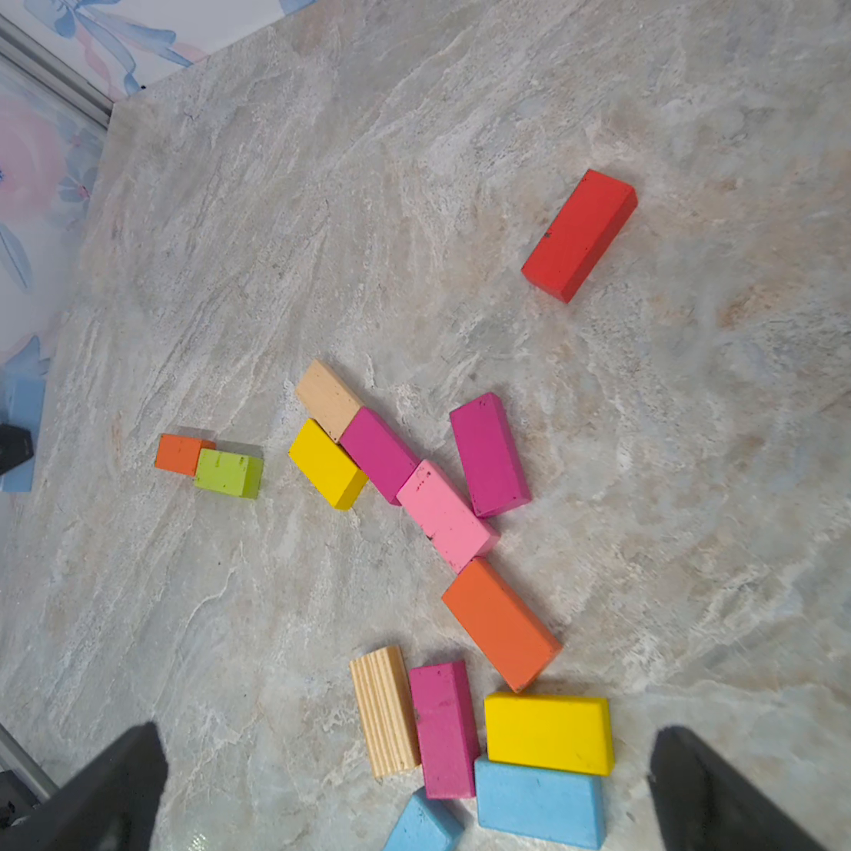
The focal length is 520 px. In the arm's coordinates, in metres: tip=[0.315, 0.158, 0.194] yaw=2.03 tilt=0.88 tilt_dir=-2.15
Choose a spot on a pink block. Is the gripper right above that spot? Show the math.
Pink block: pixel (461, 536)
Where the gripper would land: (621, 666)
Gap right in the picture ≈ -0.076 m
Gap up in the picture ≈ 0.061 m
Picture right, in the arm's axes = (cos(yaw), sin(yaw)) = (cos(2.03), sin(2.03)) = (-0.443, 0.896)
Picture up, in the arm's axes = (-sin(yaw), cos(yaw)) = (-0.896, -0.443)
Move = gap right × picture right + gap up × picture up = -0.076 × (-0.443, 0.896) + 0.061 × (-0.896, -0.443) = (-0.021, -0.095) m
Goal = tip + move = (0.315, 0.158) + (-0.021, -0.095) = (0.294, 0.063) m
Length of the move = √((-0.021)² + (-0.095)²) = 0.097 m
Lined up (within 0.02 m)? 0.097 ≥ 0.02, so no
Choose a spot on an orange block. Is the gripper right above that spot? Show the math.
Orange block: pixel (513, 639)
Where the gripper would land: (621, 666)
Gap right in the picture ≈ -0.048 m
Gap up in the picture ≈ 0.011 m
Picture right, in the arm's axes = (cos(yaw), sin(yaw)) = (cos(2.03), sin(2.03)) = (-0.443, 0.896)
Picture up, in the arm's axes = (-sin(yaw), cos(yaw)) = (-0.896, -0.443)
Move = gap right × picture right + gap up × picture up = -0.048 × (-0.443, 0.896) + 0.011 × (-0.896, -0.443) = (0.011, -0.048) m
Goal = tip + move = (0.315, 0.158) + (0.011, -0.048) = (0.326, 0.110) m
Length of the move = √(0.011² + (-0.048)²) = 0.049 m
Lined up (within 0.02 m)? 0.049 ≥ 0.02, so no
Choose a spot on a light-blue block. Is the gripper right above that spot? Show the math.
Light-blue block: pixel (533, 802)
Where the gripper would land: (621, 666)
Gap right in the picture ≈ -0.042 m
Gap up in the picture ≈ -0.057 m
Picture right, in the arm's axes = (cos(yaw), sin(yaw)) = (cos(2.03), sin(2.03)) = (-0.443, 0.896)
Picture up, in the arm's axes = (-sin(yaw), cos(yaw)) = (-0.896, -0.443)
Move = gap right × picture right + gap up × picture up = -0.042 × (-0.443, 0.896) + (-0.057) × (-0.896, -0.443) = (0.070, -0.012) m
Goal = tip + move = (0.315, 0.158) + (0.070, -0.012) = (0.385, 0.146) m
Length of the move = √(0.070² + (-0.012)²) = 0.071 m
Lined up (within 0.02 m)? 0.071 ≥ 0.02, so no
